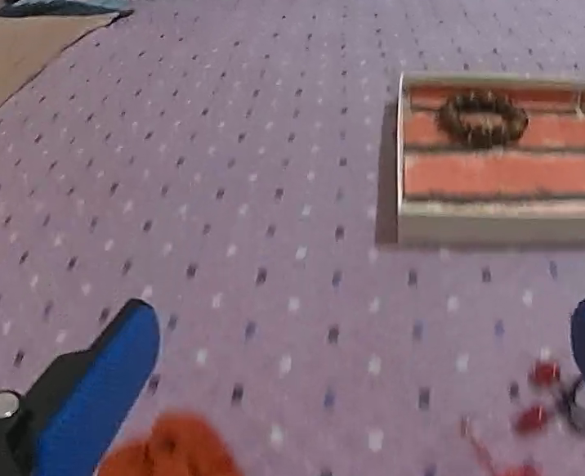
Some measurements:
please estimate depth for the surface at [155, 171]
48.9 centimeters
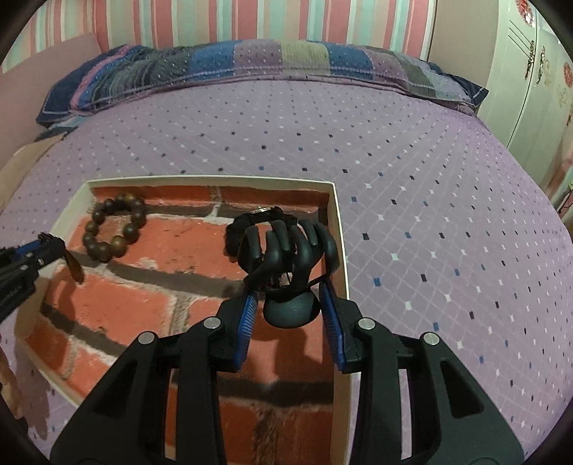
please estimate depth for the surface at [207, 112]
42.0 centimeters
